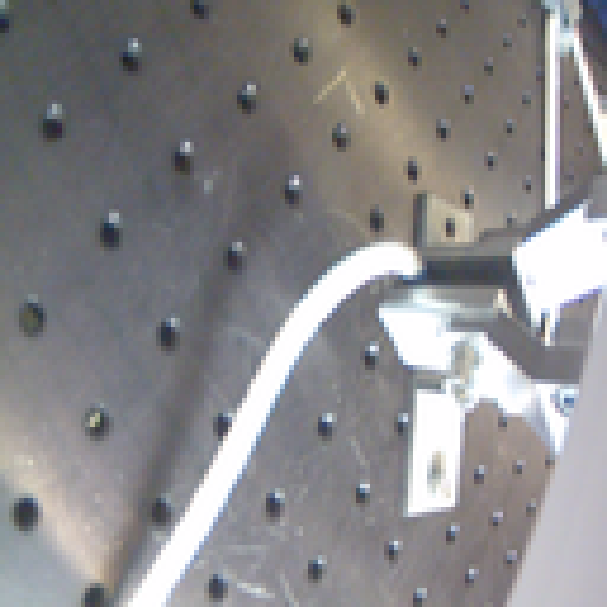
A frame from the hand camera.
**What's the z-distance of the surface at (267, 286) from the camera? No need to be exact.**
About 14 cm

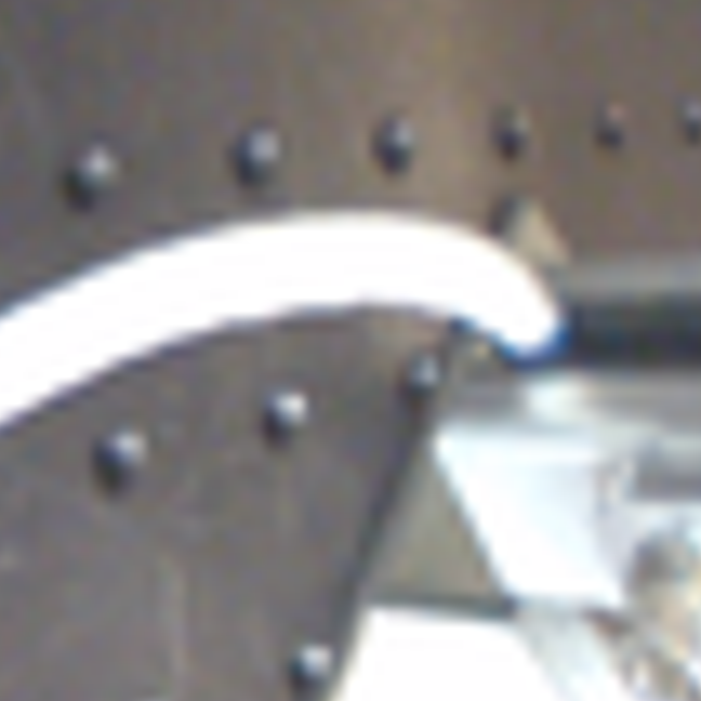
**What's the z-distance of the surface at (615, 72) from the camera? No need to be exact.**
About 23 cm

